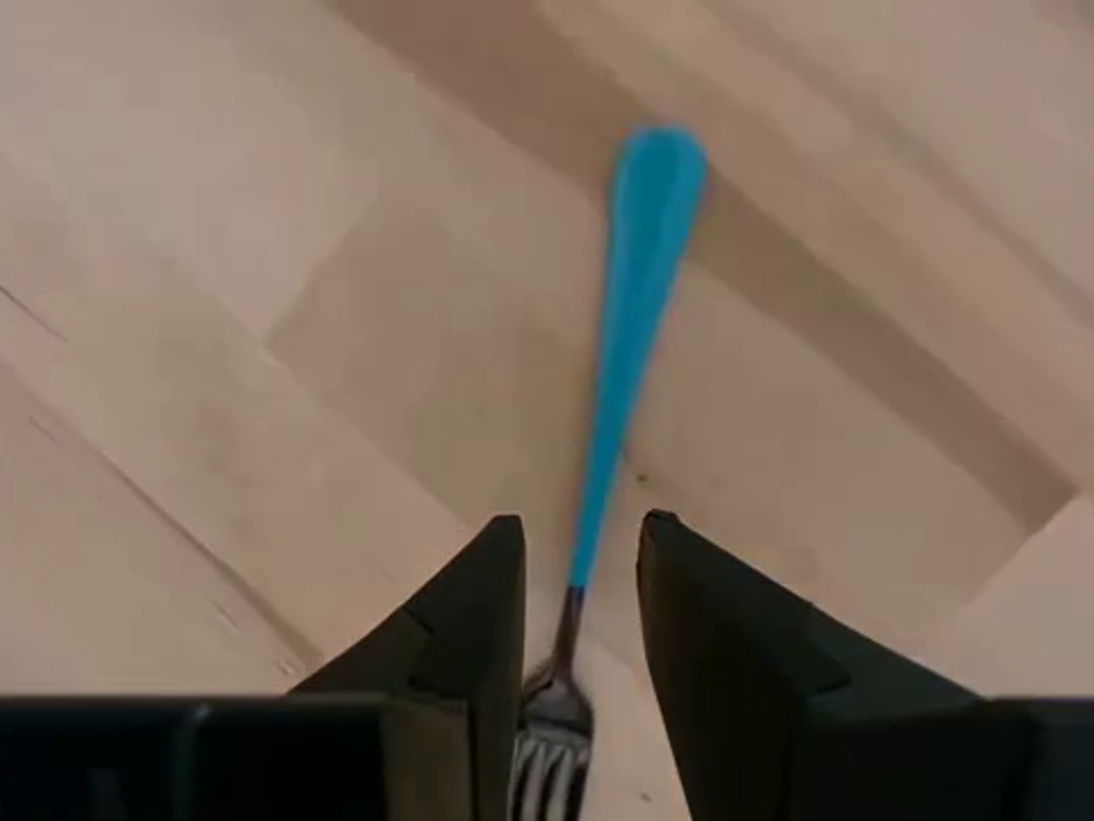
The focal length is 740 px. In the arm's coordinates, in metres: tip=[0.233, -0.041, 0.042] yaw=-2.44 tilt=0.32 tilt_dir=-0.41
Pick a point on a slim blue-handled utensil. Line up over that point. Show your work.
Slim blue-handled utensil: pixel (664, 167)
Where the gripper would land: (602, 486)
Offset right in the picture ≈ 0.012 m
Offset up in the picture ≈ 0.065 m
Picture right, in the arm's axes = (cos(yaw), sin(yaw)) = (cos(-2.44), sin(-2.44)) = (-0.764, -0.645)
Picture up, in the arm's axes = (-sin(yaw), cos(yaw)) = (0.645, -0.764)
Move = offset right × picture right + offset up × picture up = 0.012 × (-0.764, -0.645) + 0.065 × (0.645, -0.764) = (0.033, -0.057) m
Target = tip + move = (0.233, -0.041) + (0.033, -0.057) = (0.266, -0.098) m
Length of the move = √(0.033² + (-0.057)²) = 0.066 m
Lined up before the move (within 0.02 m)? 0.066 ≥ 0.02, so no
